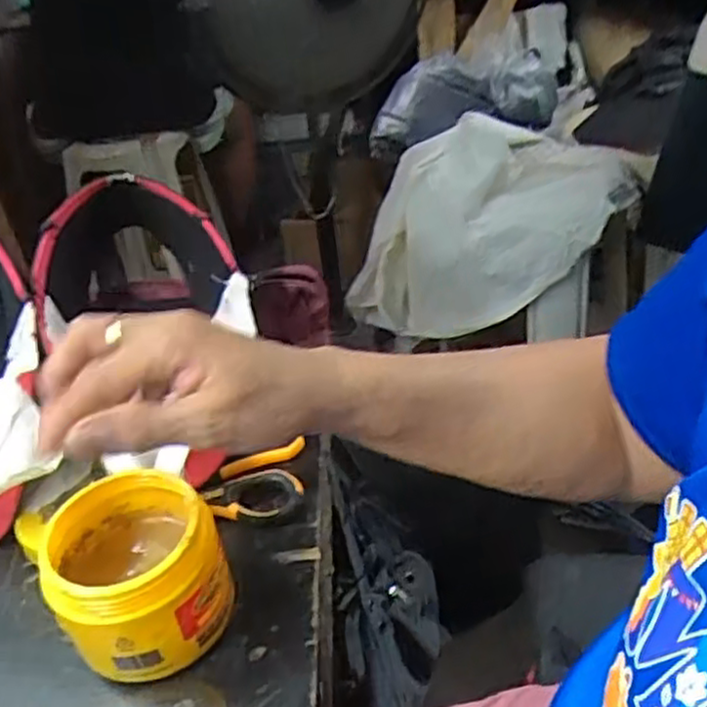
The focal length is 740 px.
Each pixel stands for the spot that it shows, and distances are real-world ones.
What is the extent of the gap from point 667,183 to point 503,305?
316 mm

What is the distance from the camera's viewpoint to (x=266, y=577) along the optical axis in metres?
0.473

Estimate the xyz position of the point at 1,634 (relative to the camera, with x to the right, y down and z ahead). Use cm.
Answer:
(-21.7, 17.3, 45.4)

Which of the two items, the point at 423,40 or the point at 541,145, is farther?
the point at 423,40

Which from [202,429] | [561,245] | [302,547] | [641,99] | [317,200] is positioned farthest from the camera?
[317,200]

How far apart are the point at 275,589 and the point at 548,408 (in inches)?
8.14

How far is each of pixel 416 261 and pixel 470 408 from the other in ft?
2.469

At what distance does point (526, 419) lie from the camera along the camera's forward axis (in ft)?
1.292

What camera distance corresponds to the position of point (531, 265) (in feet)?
3.561

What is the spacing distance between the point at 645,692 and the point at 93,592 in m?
0.264

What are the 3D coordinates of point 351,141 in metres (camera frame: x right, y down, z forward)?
(-0.005, -0.419, 1.455)

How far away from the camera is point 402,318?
47.08 inches

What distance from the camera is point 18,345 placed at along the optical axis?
0.533 meters

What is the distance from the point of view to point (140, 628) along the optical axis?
1.271 feet

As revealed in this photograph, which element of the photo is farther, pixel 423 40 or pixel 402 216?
pixel 423 40

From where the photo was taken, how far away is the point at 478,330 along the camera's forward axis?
116.0cm

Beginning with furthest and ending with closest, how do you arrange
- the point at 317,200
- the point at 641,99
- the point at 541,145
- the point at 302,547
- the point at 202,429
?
1. the point at 317,200
2. the point at 641,99
3. the point at 541,145
4. the point at 302,547
5. the point at 202,429

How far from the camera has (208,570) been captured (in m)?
0.407

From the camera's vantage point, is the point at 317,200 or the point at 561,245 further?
the point at 317,200

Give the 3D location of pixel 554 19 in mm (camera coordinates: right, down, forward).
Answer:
(437, -728, 1606)

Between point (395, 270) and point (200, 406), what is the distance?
0.850 meters

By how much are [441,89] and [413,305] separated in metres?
0.514

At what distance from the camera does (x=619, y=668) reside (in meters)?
0.271
